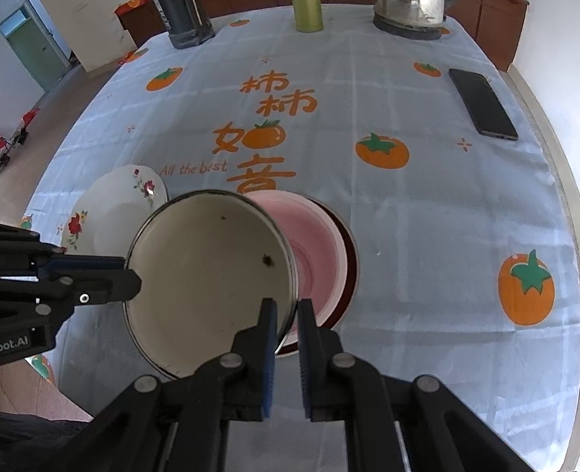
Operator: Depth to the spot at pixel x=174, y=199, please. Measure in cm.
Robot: 15.0cm
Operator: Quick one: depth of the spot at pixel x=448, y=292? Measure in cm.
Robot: 22.2cm
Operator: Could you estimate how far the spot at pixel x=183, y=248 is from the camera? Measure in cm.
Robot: 16.6cm
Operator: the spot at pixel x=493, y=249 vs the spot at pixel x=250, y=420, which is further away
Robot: the spot at pixel x=493, y=249
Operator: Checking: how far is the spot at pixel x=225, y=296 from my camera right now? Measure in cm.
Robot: 16.8cm
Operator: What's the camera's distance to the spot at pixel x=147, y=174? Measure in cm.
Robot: 29.1cm
